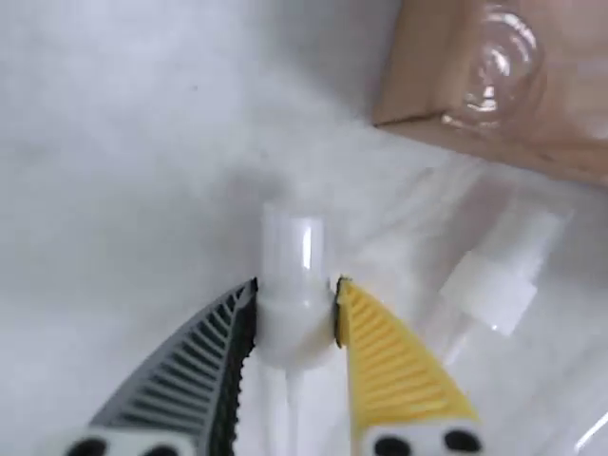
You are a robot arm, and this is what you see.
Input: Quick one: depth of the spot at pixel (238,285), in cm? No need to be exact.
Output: 14 centimeters
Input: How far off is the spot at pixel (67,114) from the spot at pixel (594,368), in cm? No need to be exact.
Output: 20 centimeters
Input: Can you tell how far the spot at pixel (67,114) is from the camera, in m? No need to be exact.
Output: 0.13 meters
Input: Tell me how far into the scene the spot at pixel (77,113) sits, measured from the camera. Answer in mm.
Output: 129 millimeters
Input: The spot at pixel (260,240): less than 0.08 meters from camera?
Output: no
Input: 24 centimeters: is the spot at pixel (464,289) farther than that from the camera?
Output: no
